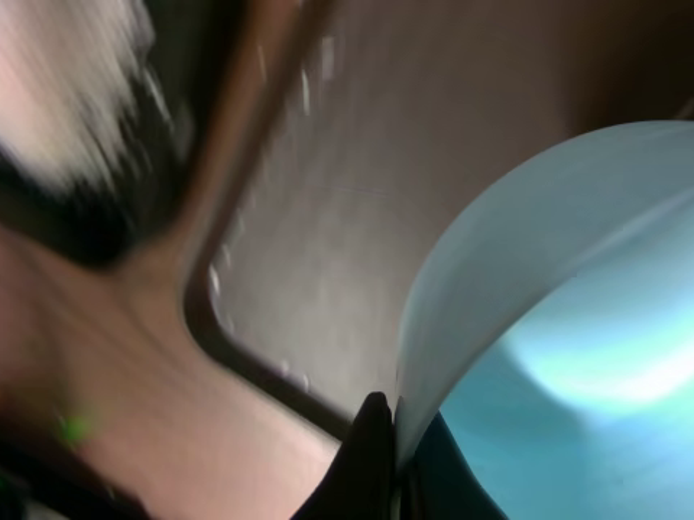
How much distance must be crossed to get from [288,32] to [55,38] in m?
0.148

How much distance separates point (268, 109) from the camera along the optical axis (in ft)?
0.866

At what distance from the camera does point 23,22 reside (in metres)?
0.296

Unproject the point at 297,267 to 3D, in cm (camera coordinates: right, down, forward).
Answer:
(-2.8, 0.5, 28.0)

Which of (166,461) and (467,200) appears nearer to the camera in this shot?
(467,200)

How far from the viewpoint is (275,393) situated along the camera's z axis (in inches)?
12.01

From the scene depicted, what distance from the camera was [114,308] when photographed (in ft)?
1.076

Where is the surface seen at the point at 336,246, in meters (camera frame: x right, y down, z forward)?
(-0.005, -0.008, 0.270)

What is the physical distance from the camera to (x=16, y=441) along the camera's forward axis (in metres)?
0.386

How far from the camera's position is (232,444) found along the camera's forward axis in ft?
1.067

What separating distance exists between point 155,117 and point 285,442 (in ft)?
0.715

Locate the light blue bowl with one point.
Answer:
(652, 289)

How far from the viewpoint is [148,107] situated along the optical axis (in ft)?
0.934

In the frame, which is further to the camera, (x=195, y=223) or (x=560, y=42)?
(x=195, y=223)

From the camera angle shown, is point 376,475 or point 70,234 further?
point 70,234

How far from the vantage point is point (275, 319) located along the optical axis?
29.3 cm

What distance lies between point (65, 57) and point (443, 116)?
0.750 feet

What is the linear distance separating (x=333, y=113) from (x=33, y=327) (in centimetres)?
26.9
